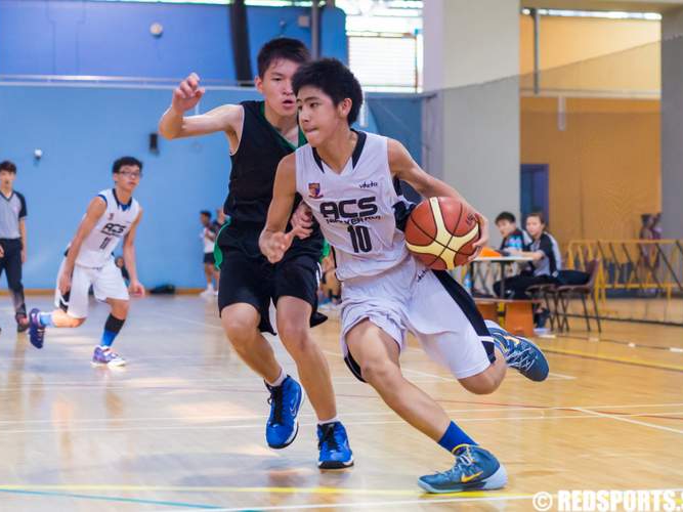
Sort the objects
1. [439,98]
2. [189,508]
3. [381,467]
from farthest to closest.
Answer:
[439,98] > [381,467] > [189,508]

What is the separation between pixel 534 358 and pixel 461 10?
518 inches

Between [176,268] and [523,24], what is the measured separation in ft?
28.6

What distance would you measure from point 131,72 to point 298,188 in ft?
62.7

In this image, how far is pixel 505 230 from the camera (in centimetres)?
1124

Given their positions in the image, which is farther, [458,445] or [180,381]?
[180,381]

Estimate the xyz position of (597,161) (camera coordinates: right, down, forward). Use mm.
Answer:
(3276, -1212, 13804)

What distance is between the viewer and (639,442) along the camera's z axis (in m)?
4.36

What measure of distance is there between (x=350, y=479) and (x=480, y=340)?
0.65 m

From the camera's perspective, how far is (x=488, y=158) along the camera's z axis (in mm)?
15539

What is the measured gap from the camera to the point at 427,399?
348cm

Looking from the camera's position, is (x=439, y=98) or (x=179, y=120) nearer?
(x=179, y=120)

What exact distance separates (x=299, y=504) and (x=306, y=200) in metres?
1.05

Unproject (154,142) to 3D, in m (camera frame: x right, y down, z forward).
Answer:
(-3.66, -2.21, 20.97)

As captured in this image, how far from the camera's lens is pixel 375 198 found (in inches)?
143

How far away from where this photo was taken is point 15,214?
11.0 meters

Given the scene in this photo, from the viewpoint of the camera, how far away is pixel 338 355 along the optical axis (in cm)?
864

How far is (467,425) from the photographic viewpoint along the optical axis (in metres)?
4.87

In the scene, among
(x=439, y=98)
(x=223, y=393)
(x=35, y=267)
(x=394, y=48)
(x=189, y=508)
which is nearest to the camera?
(x=189, y=508)

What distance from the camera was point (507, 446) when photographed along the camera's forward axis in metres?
4.26

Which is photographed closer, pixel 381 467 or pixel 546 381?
pixel 381 467

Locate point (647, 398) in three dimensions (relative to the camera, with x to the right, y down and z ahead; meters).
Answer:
(1.67, 0.78, 5.89)

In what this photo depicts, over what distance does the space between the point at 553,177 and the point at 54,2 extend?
1201 centimetres
